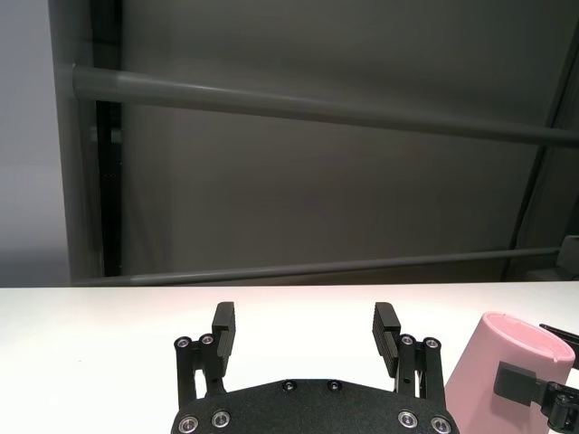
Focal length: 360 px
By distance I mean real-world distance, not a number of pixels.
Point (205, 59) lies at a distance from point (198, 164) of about 0.226 metres.
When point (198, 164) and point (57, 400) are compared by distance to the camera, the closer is point (57, 400).
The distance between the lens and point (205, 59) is 0.750 metres.
